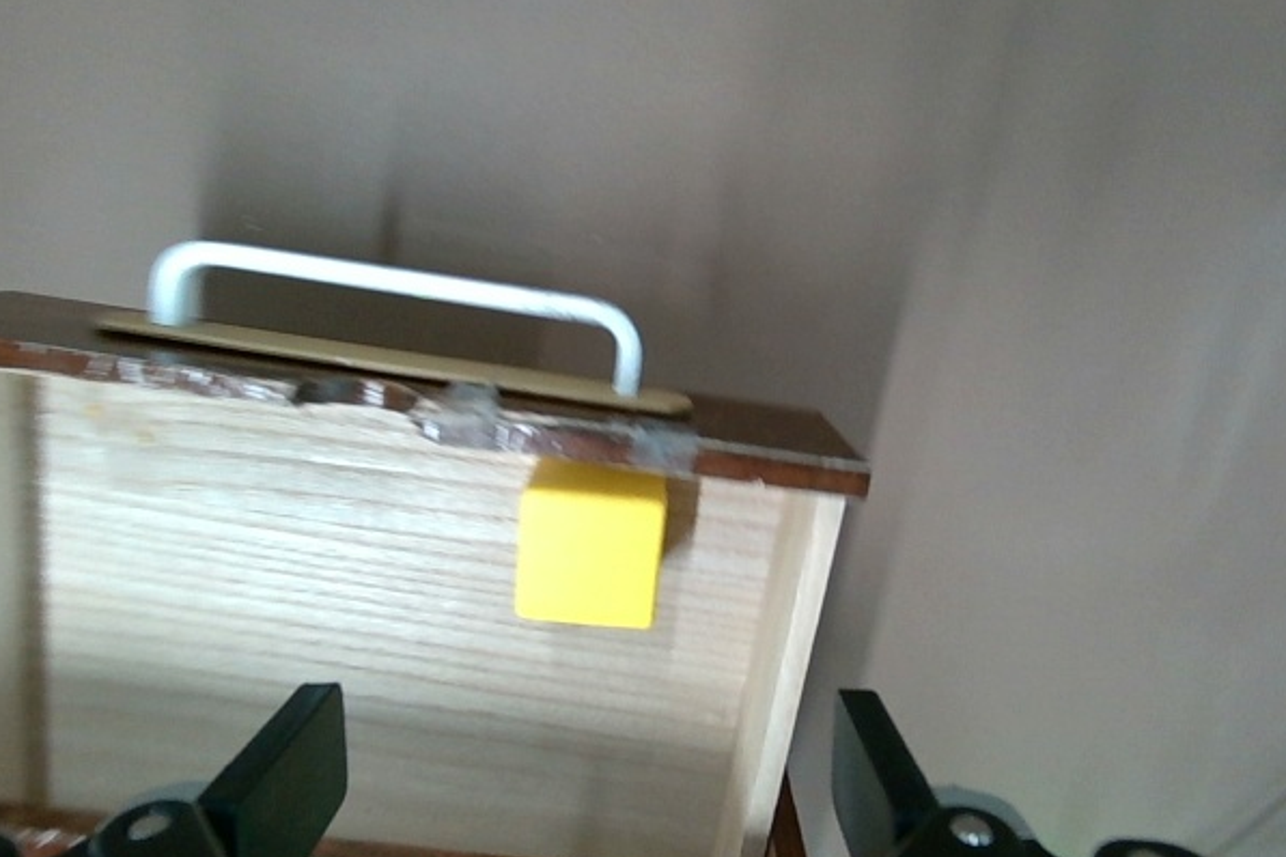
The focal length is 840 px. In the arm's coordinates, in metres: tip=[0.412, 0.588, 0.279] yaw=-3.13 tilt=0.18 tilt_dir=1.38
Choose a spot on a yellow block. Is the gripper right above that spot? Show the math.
Yellow block: at (591, 526)
Going straight down, the gripper lands at: (629, 471)
Error right in the picture ~ -0.012 m
Error up in the picture ~ -0.015 m
Picture right, in the arm's axes = (cos(yaw), sin(yaw)) = (cos(-3.13), sin(-3.13)) = (-1.000, -0.012)
Picture up, in the arm's axes = (-sin(yaw), cos(yaw)) = (0.012, -1.000)
Move = error right * picture right + error up * picture up = -0.012 * (-1.000, -0.012) + (-0.015) * (0.012, -1.000) = (0.012, 0.015) m
New position = tip + move = (0.412, 0.588) + (0.012, 0.015) = (0.424, 0.603) m
Distance to move = sqrt(0.012**2 + 0.015**2) = 0.019 m
Lined up (within 0.02 m)? 0.019 < 0.02, so yes
